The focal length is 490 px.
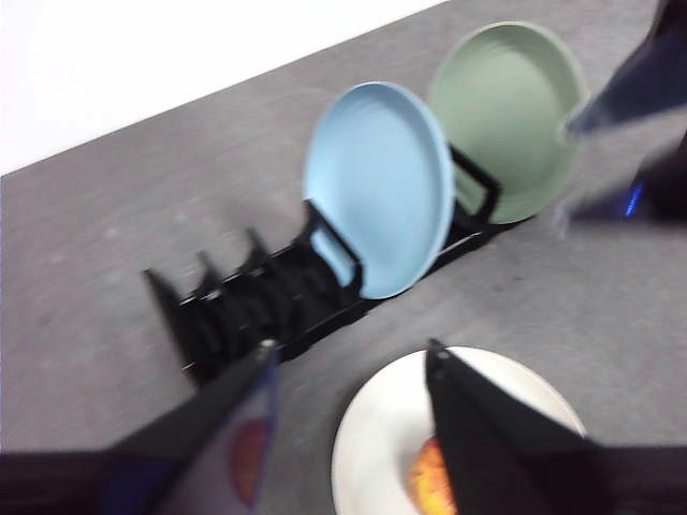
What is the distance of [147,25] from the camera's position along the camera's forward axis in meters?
0.668

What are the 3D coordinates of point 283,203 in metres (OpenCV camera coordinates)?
(-0.085, -0.069, 0.615)

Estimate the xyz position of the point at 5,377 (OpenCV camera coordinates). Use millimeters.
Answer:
(-341, 117, 481)

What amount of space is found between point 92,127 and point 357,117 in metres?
0.447

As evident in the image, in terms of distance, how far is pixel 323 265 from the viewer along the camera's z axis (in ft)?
1.695

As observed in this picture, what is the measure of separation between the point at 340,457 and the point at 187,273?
0.912ft

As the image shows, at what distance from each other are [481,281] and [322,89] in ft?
1.380

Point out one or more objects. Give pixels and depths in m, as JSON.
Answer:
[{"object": "rack", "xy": [237, 311], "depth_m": 0.487}, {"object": "apple", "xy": [428, 476], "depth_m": 0.341}, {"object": "green plate", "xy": [505, 107], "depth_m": 0.521}]

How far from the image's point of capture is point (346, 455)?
15.64 inches

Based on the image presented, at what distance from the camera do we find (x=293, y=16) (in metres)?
0.779

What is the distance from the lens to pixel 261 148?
683 mm

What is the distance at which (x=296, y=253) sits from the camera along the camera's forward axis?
1.757ft

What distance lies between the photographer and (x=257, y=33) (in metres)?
0.763

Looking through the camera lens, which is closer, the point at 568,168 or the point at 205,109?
the point at 568,168

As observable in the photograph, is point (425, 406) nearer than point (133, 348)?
Yes

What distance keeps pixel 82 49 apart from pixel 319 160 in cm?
37.9

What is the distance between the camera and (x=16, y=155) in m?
0.677

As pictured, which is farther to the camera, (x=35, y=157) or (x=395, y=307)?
(x=35, y=157)
